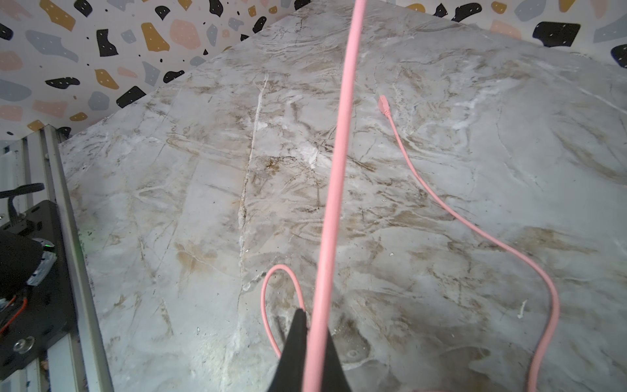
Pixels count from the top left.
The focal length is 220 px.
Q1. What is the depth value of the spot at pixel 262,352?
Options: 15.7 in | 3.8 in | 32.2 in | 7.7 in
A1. 7.7 in

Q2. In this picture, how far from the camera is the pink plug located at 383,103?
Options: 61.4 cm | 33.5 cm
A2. 33.5 cm

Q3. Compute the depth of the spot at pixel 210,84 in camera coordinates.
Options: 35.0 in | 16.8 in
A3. 16.8 in

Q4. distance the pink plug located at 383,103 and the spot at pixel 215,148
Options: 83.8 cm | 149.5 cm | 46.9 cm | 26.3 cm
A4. 26.3 cm

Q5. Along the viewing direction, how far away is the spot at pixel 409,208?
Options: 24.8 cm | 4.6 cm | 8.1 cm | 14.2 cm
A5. 24.8 cm

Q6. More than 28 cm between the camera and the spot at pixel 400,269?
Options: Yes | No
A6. No

